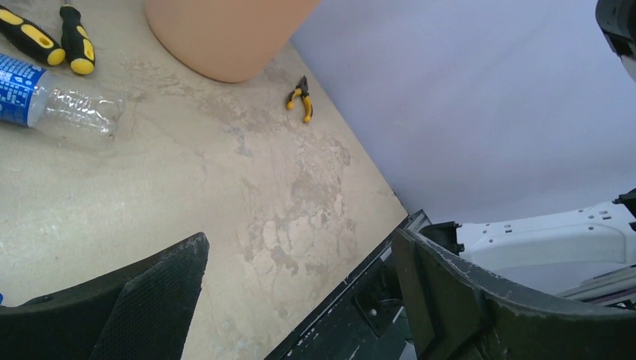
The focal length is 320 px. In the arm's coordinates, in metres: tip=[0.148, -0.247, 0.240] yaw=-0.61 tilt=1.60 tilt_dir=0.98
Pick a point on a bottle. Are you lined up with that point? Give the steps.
Bottle: at (40, 104)
Where the gripper would land, going straight down: (141, 354)
Offset right in the picture ≈ -0.163 m
Offset up in the picture ≈ 0.157 m
Picture right, in the arm's axes = (cos(yaw), sin(yaw)) = (cos(-0.61), sin(-0.61)) = (0.820, -0.573)
Picture up, in the arm's axes = (-sin(yaw), cos(yaw)) = (0.573, 0.820)
Move = offset right × picture right + offset up × picture up = -0.163 × (0.820, -0.573) + 0.157 × (0.573, 0.820) = (-0.044, 0.222) m
Target = tip + move = (0.148, -0.247) + (-0.044, 0.222) = (0.104, -0.025) m
Length of the move = √((-0.044)² + 0.222²) = 0.226 m
Lined up (within 0.02 m)? 0.226 ≥ 0.02, so no
